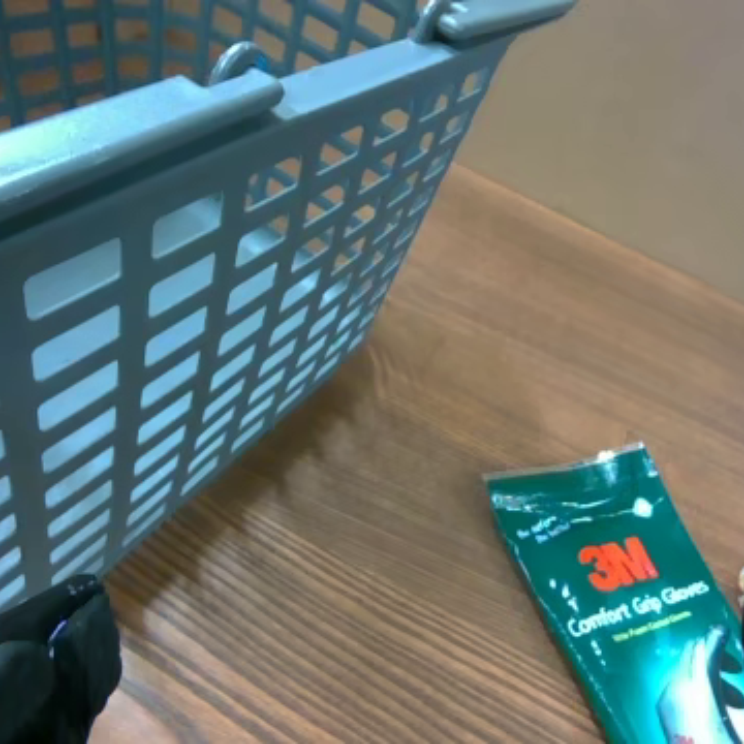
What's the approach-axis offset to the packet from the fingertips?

23.4 cm

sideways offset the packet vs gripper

12.0 cm to the right

